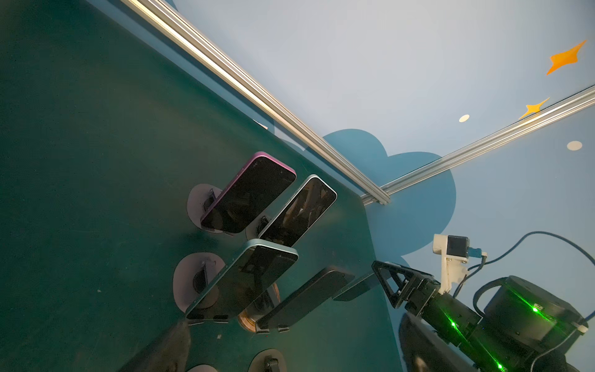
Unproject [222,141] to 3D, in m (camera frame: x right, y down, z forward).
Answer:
(-0.148, -0.126, 0.431)

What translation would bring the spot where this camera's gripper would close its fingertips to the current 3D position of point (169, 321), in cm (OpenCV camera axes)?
(-15.6, 8.3, 16.9)

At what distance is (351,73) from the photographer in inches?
18.25

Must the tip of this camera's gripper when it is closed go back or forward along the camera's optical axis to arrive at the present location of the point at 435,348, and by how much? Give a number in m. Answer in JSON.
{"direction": "back", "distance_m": 0.022}

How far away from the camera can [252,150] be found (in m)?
0.49

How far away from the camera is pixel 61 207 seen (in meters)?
0.23

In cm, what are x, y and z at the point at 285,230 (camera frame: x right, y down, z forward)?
(-1.3, 3.8, 35.8)

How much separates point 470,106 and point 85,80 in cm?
81.6

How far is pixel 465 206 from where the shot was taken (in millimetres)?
687

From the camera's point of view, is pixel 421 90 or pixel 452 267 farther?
pixel 421 90

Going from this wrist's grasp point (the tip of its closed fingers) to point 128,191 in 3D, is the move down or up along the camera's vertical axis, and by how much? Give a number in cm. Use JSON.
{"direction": "up", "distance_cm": 7.1}

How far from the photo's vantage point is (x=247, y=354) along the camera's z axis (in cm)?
32.2

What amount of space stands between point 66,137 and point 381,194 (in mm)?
865

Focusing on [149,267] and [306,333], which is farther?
[306,333]

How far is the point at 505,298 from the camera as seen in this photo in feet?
0.88

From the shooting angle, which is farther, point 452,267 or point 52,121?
point 452,267

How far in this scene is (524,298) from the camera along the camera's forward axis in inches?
9.93

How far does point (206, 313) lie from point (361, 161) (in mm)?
649

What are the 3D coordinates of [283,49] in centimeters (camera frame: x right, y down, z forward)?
(-2.0, -29.1, 41.1)

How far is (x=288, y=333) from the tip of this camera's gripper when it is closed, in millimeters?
341

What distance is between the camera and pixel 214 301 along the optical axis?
23.9cm

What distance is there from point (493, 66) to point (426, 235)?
477 mm

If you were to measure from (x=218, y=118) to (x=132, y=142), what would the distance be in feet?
0.60

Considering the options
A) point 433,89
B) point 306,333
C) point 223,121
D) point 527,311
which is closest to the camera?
point 527,311

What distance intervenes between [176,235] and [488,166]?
902 mm

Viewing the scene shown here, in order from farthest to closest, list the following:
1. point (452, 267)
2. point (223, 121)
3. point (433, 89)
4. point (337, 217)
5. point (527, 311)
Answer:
point (337, 217) → point (433, 89) → point (223, 121) → point (452, 267) → point (527, 311)

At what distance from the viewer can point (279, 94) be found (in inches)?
19.46
